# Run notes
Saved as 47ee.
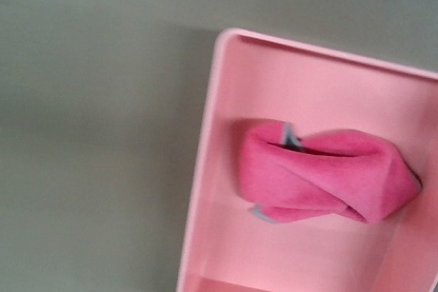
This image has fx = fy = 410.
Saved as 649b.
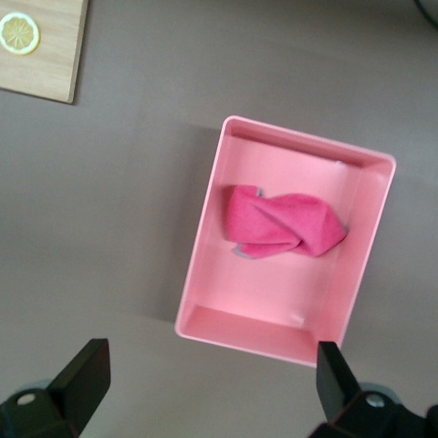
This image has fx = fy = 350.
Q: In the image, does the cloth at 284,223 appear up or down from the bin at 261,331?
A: Up
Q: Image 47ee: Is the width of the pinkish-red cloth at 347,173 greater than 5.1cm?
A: Yes
